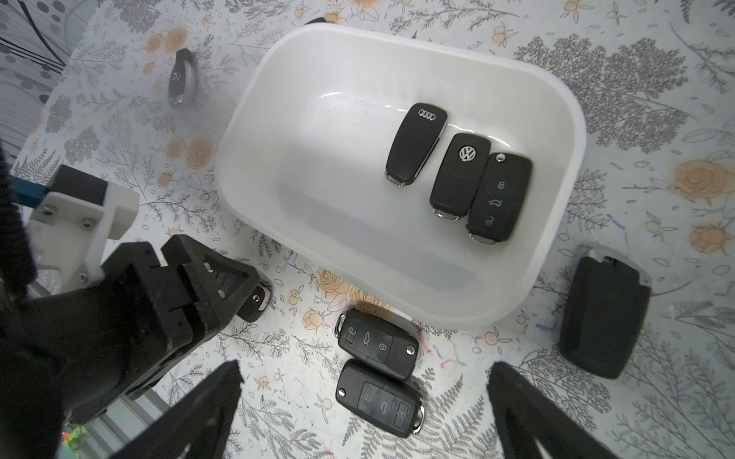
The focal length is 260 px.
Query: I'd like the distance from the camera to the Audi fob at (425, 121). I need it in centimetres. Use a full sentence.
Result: The distance between the lens and the Audi fob at (425, 121) is 22.0 cm.
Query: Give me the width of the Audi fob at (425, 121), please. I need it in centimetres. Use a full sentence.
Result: Measured across, the Audi fob at (425, 121) comes to 3.3 cm.
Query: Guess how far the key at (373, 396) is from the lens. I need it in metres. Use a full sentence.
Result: Along the camera's viewing axis, the key at (373, 396) is 0.197 m out.
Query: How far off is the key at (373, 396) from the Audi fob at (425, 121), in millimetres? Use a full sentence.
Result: The distance separating the Audi fob at (425, 121) and the key at (373, 396) is roughly 211 mm.
